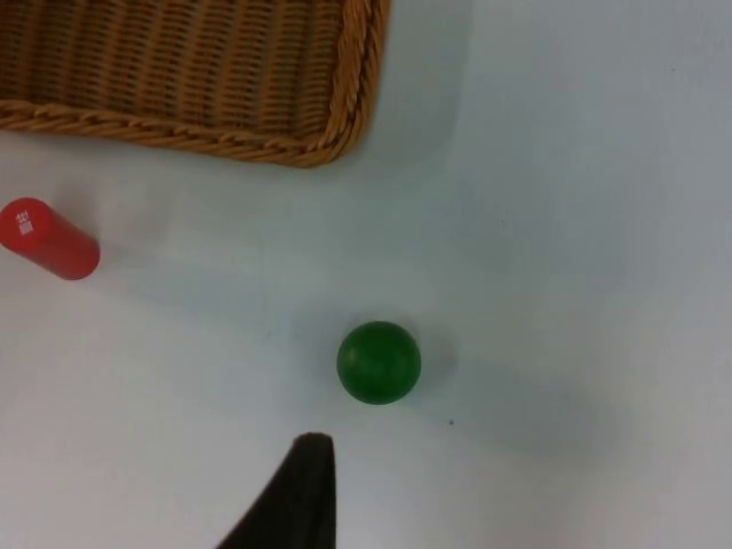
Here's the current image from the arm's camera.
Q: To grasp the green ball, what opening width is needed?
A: Approximately 4.2 centimetres
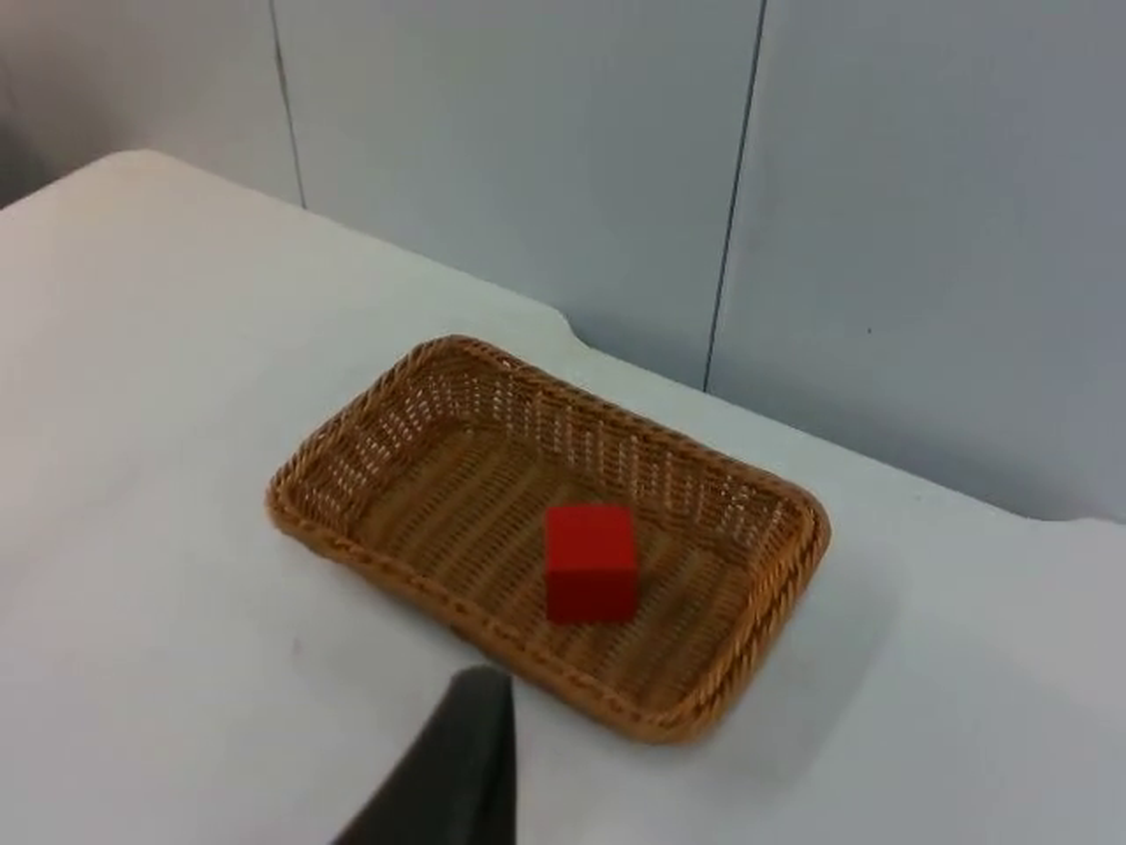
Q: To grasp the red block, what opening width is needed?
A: Approximately 4.7 centimetres
